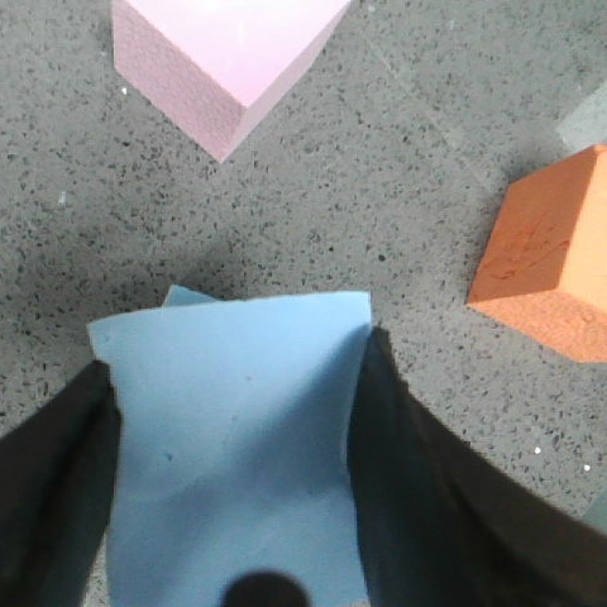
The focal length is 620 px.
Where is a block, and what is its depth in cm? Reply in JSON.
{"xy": [564, 275], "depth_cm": 21.6}
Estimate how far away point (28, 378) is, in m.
0.23
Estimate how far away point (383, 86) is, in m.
0.28
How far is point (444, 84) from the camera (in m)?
0.29
